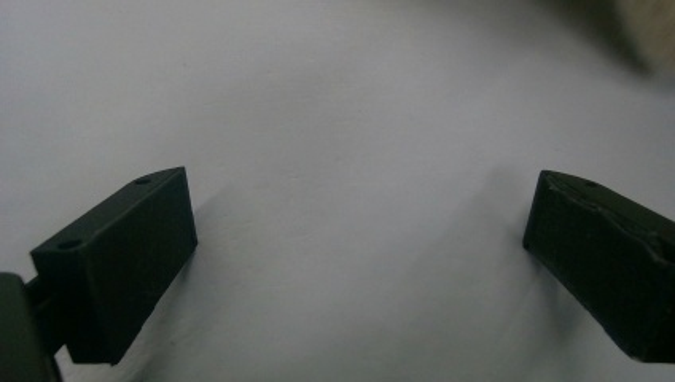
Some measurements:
From this vantage point, how far off is pixel (446, 158)?
A. 111 mm
B. 235 mm
C. 52 mm
A
Which sits in front relative to the camera, pixel (465, 72) or pixel (473, 344)?
A. pixel (473, 344)
B. pixel (465, 72)
A
Is pixel (201, 152) nearer than 190 mm to the camera or not?
A. Yes
B. No
A
